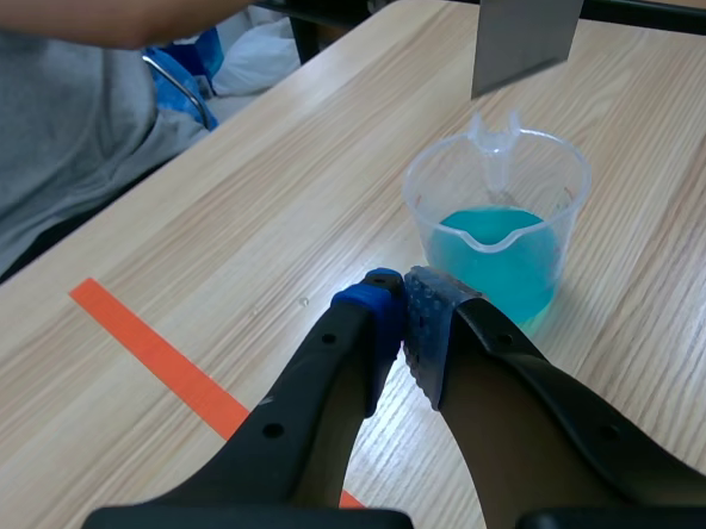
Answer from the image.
### Which lies at the greater depth: the point at (661, 179) or the point at (354, 134)?
The point at (354, 134)

### Which lies at the greater depth: the point at (184, 60) or the point at (655, 55)?
The point at (184, 60)

### If I drew a straight line from the point at (303, 217) to the point at (661, 179), how long would it be? (in centimetres) Round it.
27 centimetres

### Distance from the point at (354, 134) to the point at (655, 55)? (in centimetres) Round it.
30 centimetres

### What is the distance between the camera and the point at (303, 217)? (in centimetres) Round it.
37 centimetres

### What's the depth of the point at (700, 78) in this frame? (in centimetres) Round it.
41 centimetres

### Not the pixel distance, the real one: how far is the point at (184, 60) from the point at (700, 78)? (in centimetres) Round it.
186 centimetres

